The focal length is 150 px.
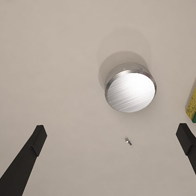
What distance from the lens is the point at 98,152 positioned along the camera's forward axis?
38.7cm

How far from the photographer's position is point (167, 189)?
0.512 m

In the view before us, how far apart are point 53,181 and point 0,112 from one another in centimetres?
29.0

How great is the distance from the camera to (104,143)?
0.367 metres

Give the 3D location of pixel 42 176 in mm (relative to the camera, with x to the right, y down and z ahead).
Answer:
(-168, 240, 461)

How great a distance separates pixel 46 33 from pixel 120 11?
0.365 feet

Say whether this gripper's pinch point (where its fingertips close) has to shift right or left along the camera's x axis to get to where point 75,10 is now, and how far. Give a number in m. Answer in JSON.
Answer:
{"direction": "left", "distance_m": 0.040}

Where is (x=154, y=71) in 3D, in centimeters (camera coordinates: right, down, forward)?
(9.9, -4.6, 25.2)

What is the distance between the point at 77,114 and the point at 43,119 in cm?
7.4

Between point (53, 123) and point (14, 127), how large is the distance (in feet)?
0.288

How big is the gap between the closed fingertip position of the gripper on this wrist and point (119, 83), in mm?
118

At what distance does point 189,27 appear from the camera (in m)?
0.211

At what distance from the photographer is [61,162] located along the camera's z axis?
1.359 feet

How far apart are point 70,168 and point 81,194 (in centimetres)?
17.6

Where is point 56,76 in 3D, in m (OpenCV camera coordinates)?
(-0.071, -0.038, 0.261)

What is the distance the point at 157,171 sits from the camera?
44.1 centimetres

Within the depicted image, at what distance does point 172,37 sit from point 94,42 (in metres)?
0.119

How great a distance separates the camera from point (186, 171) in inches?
17.35

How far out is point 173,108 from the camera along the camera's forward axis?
0.299m

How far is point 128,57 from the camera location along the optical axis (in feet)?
0.782
